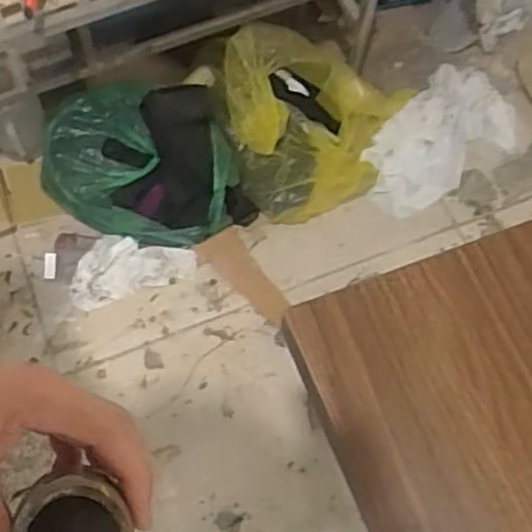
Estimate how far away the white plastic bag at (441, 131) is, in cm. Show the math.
Edge pixels: (373, 201), (498, 91)
Actual span: about 33.4 cm
Span in the image = sqrt((498 - 373)^2 + (201 - 91)^2) = 167 px
Focal length: about 720 px
Depth = focal length * actual span / span in the image = 720 * 33.4 / 167 = 144.0 cm
